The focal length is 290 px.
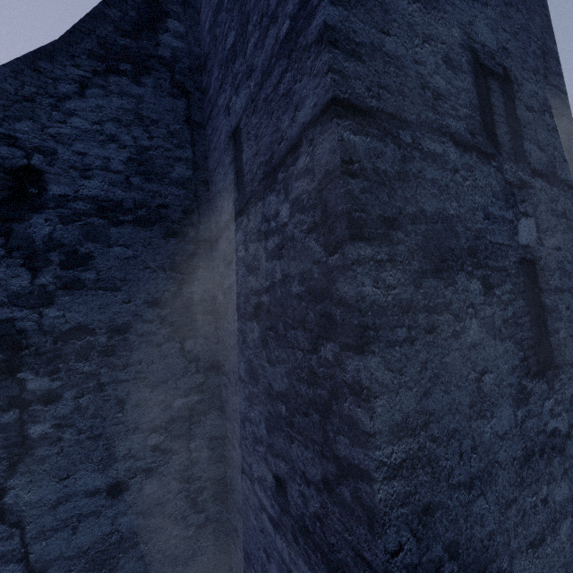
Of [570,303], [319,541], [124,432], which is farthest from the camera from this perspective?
[124,432]

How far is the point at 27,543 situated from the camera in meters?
2.50

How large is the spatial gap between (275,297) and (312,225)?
2.16 feet

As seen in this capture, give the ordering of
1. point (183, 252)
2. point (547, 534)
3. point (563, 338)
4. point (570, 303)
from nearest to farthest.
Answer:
point (547, 534) → point (563, 338) → point (570, 303) → point (183, 252)

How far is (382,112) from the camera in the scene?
5.29 feet

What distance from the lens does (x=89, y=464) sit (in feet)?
9.10

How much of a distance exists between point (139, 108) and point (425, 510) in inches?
179

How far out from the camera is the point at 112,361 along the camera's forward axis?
2.97 m

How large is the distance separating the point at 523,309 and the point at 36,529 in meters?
4.41

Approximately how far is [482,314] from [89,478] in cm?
367

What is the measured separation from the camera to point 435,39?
199 centimetres

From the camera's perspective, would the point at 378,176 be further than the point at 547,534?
No

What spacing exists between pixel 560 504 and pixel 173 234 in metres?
4.10

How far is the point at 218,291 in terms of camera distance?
3.43 metres

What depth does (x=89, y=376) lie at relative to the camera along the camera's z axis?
2.87 metres

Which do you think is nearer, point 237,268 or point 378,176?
point 378,176

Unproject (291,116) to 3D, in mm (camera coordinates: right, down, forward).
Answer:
(31, -1075, 1815)

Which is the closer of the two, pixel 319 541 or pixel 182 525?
pixel 319 541

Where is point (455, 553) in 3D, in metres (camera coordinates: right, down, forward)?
(0.83, 1.31, 1.40)

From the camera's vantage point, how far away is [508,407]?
70.4 inches

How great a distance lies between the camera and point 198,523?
3.11 meters

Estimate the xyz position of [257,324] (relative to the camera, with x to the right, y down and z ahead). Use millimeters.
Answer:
(-243, 318, 2391)

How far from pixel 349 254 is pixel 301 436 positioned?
3.92 feet
